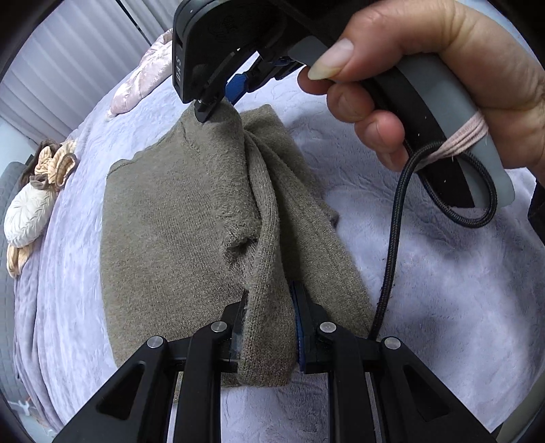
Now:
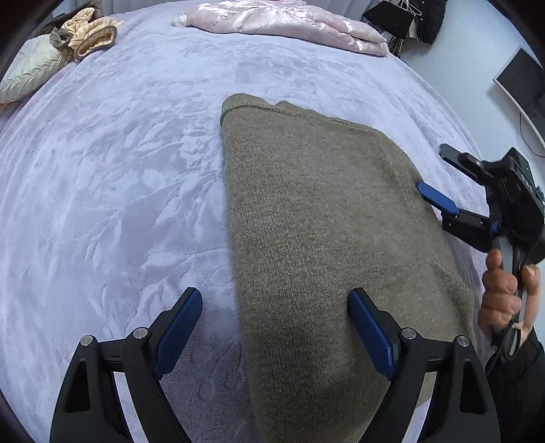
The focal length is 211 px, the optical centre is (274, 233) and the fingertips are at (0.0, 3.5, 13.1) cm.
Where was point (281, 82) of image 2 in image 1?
[154, 127]
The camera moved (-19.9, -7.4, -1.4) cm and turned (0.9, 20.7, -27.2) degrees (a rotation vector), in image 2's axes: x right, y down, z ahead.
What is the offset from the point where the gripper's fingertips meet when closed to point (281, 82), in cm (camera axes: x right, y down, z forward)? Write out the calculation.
Match in image 1: (154, 127)
Lens distortion: too large to triangulate
Estimated depth ~ 23.0 cm
Right of the camera ~ 0.9 cm
Down from the camera ~ -20.2 cm
From the fingertips = (right, down, depth) - fingertips = (0.9, -20.2, 23.0) - (0.0, 3.5, 13.1) = (0.9, -23.7, 9.9) cm
Would the fingertips close on that exact spot? no
